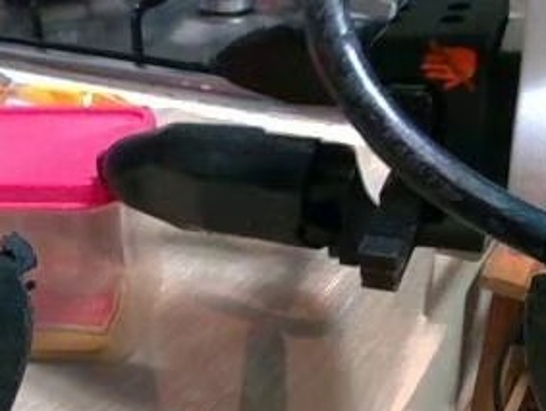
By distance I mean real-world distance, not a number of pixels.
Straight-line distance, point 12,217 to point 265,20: 39.6 cm.
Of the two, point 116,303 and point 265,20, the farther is point 265,20.
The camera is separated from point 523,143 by 16.4 cm.
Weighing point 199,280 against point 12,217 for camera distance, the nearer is point 12,217.
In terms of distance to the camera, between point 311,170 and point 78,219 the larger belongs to point 78,219.
